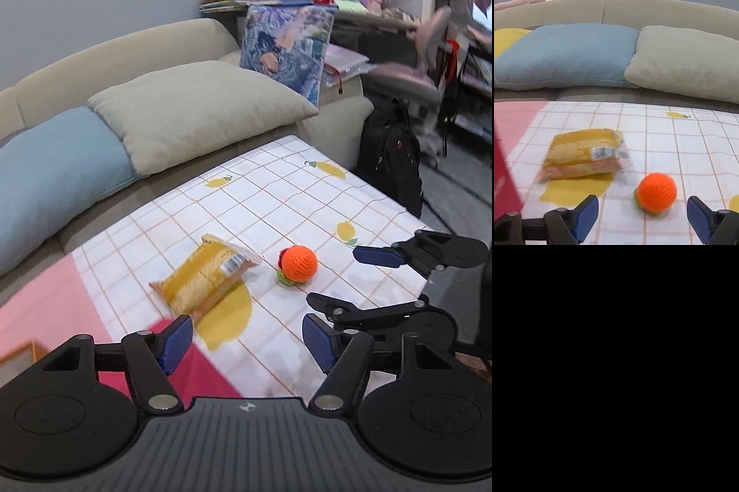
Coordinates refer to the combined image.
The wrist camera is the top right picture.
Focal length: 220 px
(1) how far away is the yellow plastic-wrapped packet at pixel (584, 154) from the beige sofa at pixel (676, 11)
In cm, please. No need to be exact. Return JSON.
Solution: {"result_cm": 107}
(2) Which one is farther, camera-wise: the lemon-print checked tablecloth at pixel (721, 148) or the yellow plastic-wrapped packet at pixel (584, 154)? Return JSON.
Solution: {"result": "lemon-print checked tablecloth"}
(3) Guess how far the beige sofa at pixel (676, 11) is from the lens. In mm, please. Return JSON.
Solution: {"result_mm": 1011}
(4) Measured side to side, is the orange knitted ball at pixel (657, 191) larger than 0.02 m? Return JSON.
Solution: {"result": true}
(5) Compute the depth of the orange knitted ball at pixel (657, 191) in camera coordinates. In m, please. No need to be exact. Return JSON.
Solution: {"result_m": 0.23}
